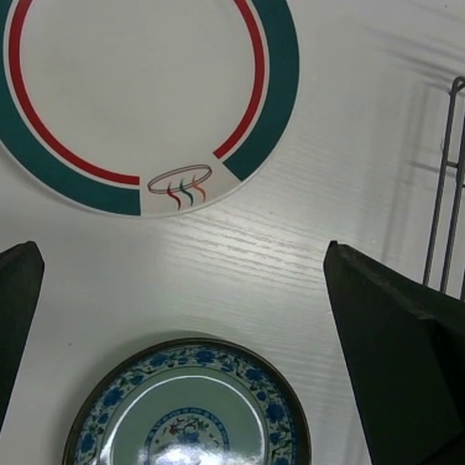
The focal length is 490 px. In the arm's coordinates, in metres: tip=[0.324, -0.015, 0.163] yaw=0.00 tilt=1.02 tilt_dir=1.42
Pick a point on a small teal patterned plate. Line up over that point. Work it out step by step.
Small teal patterned plate: at (193, 414)
Where the gripper would land: (133, 255)
Error right in the picture ≈ 0.037 m
Error up in the picture ≈ -0.098 m
Picture right, in the arm's axes = (cos(yaw), sin(yaw)) = (cos(0.00), sin(0.00)) = (1.000, 0.000)
Picture up, in the arm's axes = (-sin(yaw), cos(yaw)) = (0.000, 1.000)
Move = error right × picture right + error up × picture up = 0.037 × (1.000, 0.000) + (-0.098) × (0.000, 1.000) = (0.037, -0.098) m
Target = tip + move = (0.324, -0.015) + (0.037, -0.098) = (0.361, -0.113) m
Length of the move = √(0.037² + (-0.098)²) = 0.105 m
Already lined up (within 0.02 m)? 0.105 ≥ 0.02, so no
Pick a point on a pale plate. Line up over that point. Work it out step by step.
Pale plate: at (136, 56)
Where the gripper would land: (133, 255)
Error right in the picture ≈ 0.000 m
Error up in the picture ≈ 0.125 m
Picture right, in the arm's axes = (cos(yaw), sin(yaw)) = (cos(0.00), sin(0.00)) = (1.000, 0.000)
Picture up, in the arm's axes = (-sin(yaw), cos(yaw)) = (0.000, 1.000)
Move = error right × picture right + error up × picture up = 0.000 × (1.000, 0.000) + 0.125 × (0.000, 1.000) = (0.000, 0.125) m
Target = tip + move = (0.324, -0.015) + (0.000, 0.125) = (0.324, 0.110) m
Length of the move = √(0.000² + 0.125²) = 0.125 m
Already lined up (within 0.02 m)? 0.125 ≥ 0.02, so no
